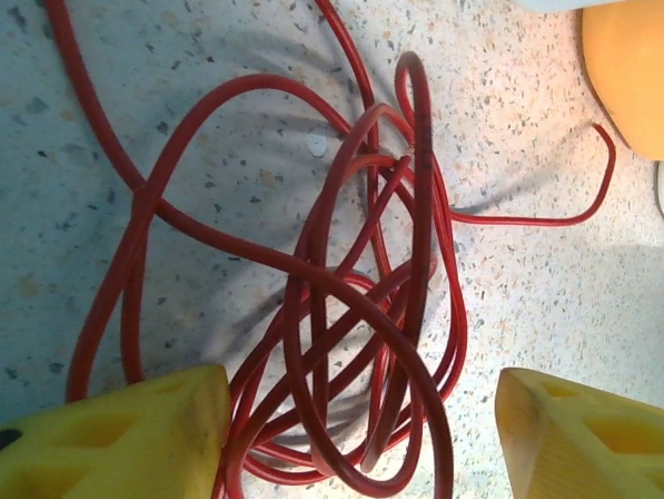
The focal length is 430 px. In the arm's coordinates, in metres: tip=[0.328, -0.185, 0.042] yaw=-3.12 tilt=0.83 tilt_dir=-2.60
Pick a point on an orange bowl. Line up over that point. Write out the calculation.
Orange bowl: pixel (656, 76)
Spot straight below the gripper: (361, 390)
Offset right in the image ≈ 0.170 m
Offset up in the image ≈ 0.093 m
Image right, in the arm's axes = (cos(yaw), sin(yaw)) = (cos(-3.12), sin(-3.12)) = (-1.000, -0.022)
Image up, in the arm's axes = (-sin(yaw), cos(yaw)) = (0.022, -1.000)
Move = offset right * image right + offset up * image up = 0.170 * (-1.000, -0.022) + 0.093 * (0.022, -1.000) = (-0.168, -0.097) m
New position = tip + move = (0.328, -0.185) + (-0.168, -0.097) = (0.160, -0.282) m
Distance to move = sqrt((-0.168)^2 + (-0.097)^2) = 0.194 m
Lined up before moving (within 0.02 m)? 0.194 >= 0.02, so no
